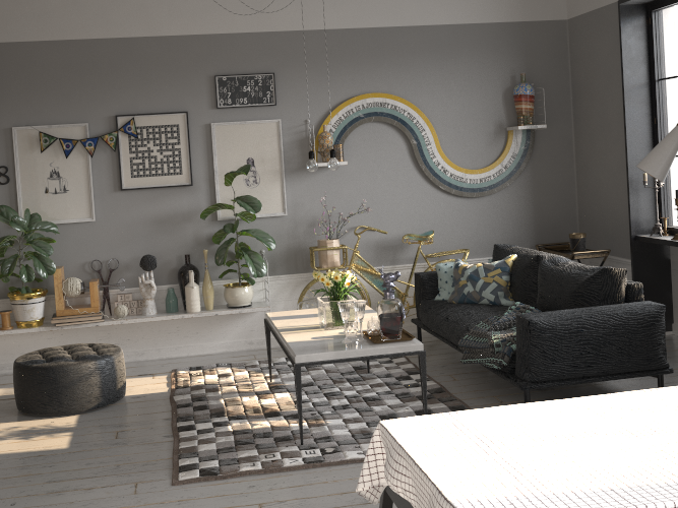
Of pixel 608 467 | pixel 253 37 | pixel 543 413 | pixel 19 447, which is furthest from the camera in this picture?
pixel 253 37

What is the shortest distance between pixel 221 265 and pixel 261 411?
2103 millimetres

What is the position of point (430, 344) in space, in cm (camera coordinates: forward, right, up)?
(729, 73, -72)

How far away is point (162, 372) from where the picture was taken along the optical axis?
22.6 ft

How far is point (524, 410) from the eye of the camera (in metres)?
2.67

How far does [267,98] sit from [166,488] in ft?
12.5

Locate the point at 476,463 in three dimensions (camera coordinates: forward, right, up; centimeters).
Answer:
(226, 34, -51)

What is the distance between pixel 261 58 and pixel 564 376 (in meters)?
3.70

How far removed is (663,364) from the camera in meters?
5.28

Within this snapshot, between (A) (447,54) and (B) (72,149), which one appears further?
(A) (447,54)

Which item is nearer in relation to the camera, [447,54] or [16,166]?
[16,166]

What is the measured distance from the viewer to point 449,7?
24.9ft

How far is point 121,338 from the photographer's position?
7.34 m

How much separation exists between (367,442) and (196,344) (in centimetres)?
290

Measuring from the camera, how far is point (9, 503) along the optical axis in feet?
14.3

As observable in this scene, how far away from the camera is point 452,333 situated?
6.20m

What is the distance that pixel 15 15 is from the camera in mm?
6934

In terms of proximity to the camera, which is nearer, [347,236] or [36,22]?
[36,22]

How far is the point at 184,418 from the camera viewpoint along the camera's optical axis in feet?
18.2

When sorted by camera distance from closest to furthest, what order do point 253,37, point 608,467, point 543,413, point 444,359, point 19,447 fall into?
point 608,467
point 543,413
point 19,447
point 444,359
point 253,37

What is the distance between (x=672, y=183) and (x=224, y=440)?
13.6ft

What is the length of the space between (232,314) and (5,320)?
1.78 metres

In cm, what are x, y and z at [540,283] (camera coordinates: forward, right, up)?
(606, 134, -20)
